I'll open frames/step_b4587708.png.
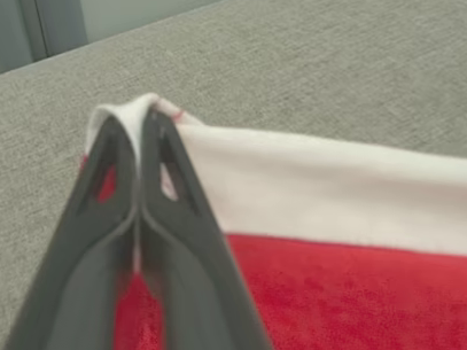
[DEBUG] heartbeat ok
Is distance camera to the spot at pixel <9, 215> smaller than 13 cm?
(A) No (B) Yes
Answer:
(A)
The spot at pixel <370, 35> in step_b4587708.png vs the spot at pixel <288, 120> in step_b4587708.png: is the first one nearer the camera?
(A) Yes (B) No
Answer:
(B)
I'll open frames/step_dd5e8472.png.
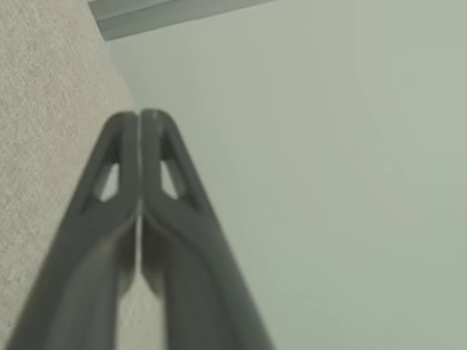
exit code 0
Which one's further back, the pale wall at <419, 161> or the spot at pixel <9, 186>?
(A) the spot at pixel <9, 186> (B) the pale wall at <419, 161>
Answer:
(B)
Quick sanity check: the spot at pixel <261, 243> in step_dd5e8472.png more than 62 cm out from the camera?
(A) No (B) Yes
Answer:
(B)
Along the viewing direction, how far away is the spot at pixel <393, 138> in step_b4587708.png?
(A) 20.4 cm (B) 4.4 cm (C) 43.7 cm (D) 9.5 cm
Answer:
(A)
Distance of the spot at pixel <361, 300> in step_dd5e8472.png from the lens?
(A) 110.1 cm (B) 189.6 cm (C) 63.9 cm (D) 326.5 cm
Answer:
(A)
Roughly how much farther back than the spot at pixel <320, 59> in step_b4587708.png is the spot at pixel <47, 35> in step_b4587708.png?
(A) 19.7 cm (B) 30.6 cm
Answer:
(B)
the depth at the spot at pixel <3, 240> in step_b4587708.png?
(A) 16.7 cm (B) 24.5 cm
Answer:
(A)
